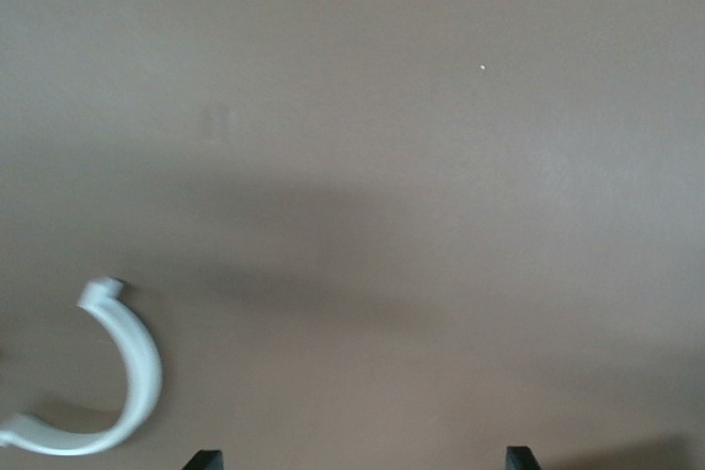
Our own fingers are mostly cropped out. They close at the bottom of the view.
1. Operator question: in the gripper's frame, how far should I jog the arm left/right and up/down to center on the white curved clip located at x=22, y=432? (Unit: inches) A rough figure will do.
left: 13 in / down: 4 in
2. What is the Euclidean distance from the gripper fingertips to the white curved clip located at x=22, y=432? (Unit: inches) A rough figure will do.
roughly 17 in
